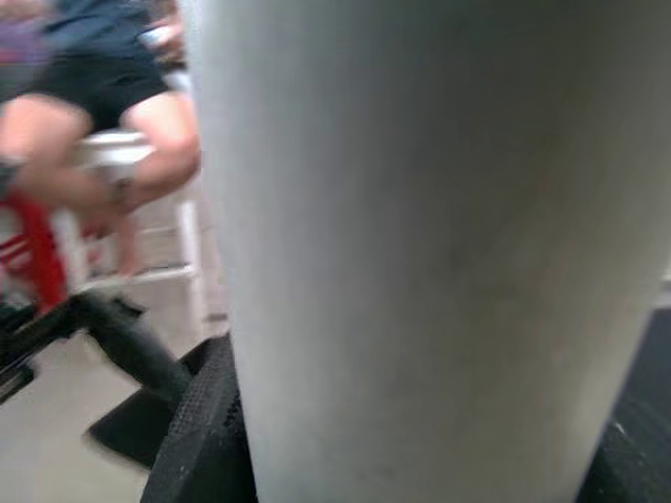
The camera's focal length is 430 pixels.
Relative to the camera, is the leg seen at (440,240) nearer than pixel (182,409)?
Yes.
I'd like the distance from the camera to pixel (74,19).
About 39.4 inches.
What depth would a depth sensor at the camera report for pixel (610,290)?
About 1.9 inches.
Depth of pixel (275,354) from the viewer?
About 2.2 inches.
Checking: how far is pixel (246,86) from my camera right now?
About 1.7 inches.
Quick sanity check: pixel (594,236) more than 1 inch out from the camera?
Yes.
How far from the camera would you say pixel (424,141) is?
About 1.5 inches.
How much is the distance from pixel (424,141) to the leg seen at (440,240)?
About 0.4 inches.
